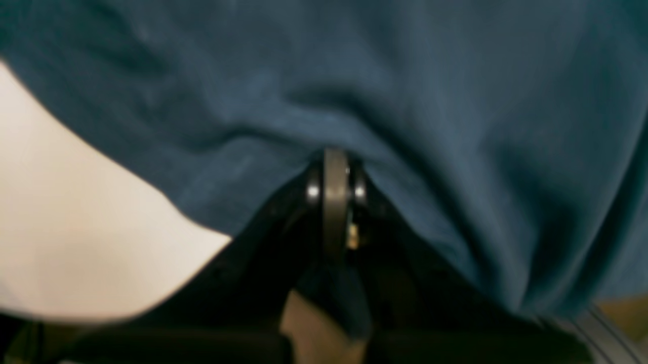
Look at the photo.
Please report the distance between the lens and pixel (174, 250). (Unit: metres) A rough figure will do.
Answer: 0.12 m
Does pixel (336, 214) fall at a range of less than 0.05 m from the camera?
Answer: no
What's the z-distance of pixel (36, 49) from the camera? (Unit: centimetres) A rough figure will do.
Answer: 10 cm
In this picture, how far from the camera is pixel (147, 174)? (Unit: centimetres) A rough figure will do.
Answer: 11 cm
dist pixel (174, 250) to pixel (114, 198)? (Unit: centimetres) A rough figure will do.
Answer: 3 cm
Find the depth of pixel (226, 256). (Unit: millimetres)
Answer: 67 mm
